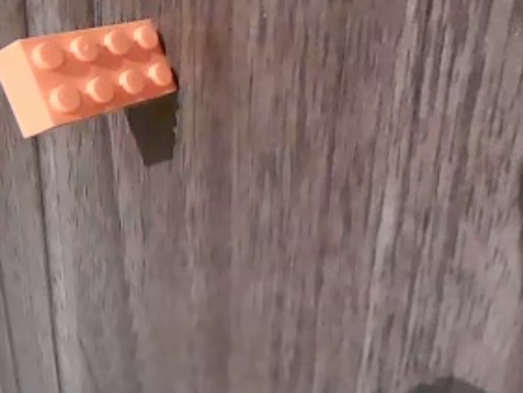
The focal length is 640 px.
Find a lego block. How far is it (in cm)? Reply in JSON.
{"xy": [71, 75], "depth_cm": 12.1}
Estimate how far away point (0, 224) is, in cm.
20.9
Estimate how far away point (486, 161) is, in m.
0.108
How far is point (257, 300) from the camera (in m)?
0.151
